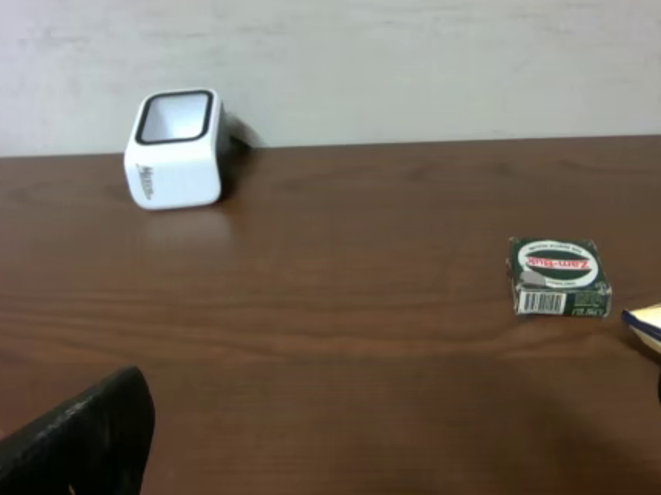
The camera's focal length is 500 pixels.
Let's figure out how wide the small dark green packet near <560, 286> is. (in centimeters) 6.3
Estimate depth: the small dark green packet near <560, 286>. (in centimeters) 33.8
